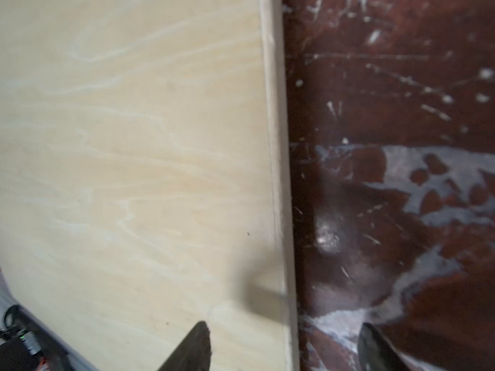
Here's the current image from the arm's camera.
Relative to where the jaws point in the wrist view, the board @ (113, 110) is 7.0 centimetres up.
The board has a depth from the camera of 10.8 centimetres.
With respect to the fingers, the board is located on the left.
